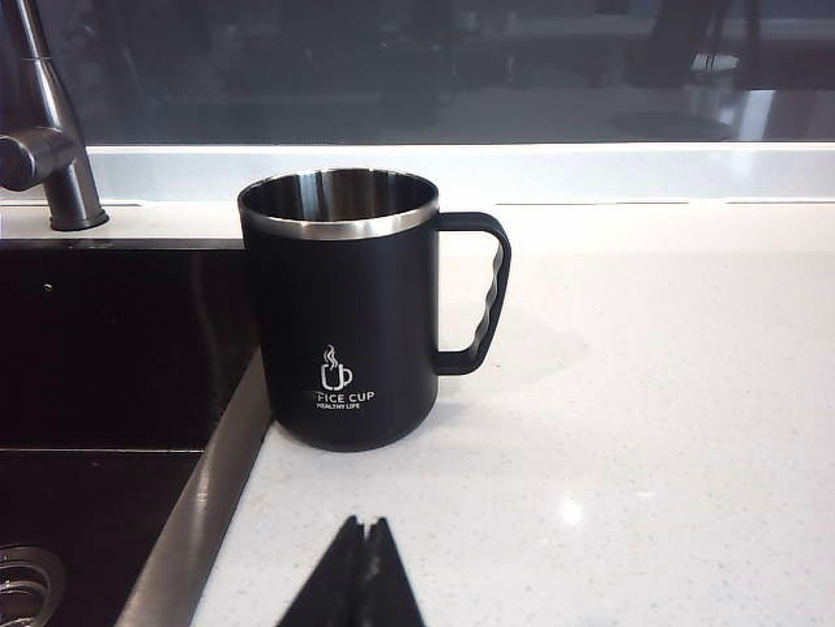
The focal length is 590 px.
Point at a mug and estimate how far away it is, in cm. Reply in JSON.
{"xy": [343, 310], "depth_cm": 23.0}
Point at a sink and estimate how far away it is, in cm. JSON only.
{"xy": [105, 346], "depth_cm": 50.2}
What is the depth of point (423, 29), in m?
0.550
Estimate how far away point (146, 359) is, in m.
0.507
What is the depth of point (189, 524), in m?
0.225
